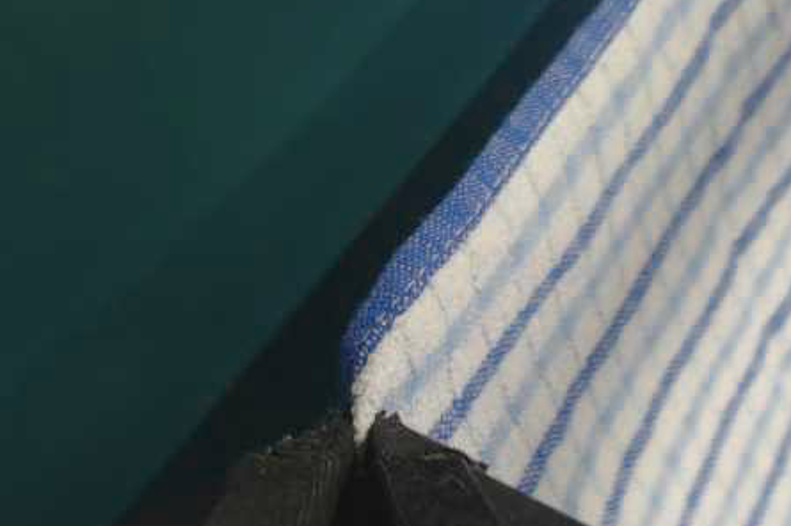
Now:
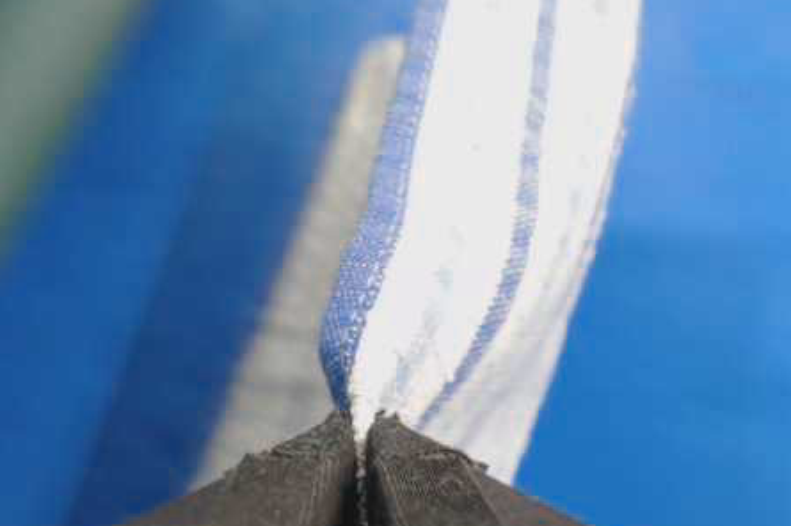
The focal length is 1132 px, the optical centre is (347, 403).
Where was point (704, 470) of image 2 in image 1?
out of view
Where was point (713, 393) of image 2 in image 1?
out of view
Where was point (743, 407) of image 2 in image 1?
out of view
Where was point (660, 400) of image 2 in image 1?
out of view
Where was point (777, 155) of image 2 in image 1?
out of view
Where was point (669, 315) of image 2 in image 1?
out of view
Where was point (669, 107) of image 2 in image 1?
out of view
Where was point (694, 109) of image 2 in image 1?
out of view
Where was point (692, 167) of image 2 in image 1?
out of view
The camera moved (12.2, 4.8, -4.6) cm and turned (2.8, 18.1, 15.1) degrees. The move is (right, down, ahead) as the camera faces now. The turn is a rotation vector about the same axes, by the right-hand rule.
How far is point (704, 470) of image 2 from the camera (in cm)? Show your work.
Match in image 1: out of view, so can't triangulate
Estimated depth ≈ 34.6 cm
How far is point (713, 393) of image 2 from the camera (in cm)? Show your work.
Match in image 1: out of view, so can't triangulate
Estimated depth ≈ 36.4 cm
